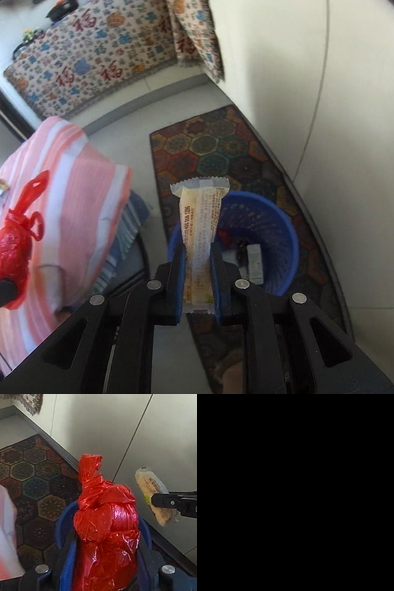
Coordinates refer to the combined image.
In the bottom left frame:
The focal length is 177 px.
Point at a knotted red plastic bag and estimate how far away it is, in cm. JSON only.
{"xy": [108, 537], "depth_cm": 10.7}
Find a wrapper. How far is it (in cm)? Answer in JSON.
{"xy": [151, 490], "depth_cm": 20.8}
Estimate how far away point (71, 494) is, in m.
0.773
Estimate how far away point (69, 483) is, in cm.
81.0
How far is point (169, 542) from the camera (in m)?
0.616
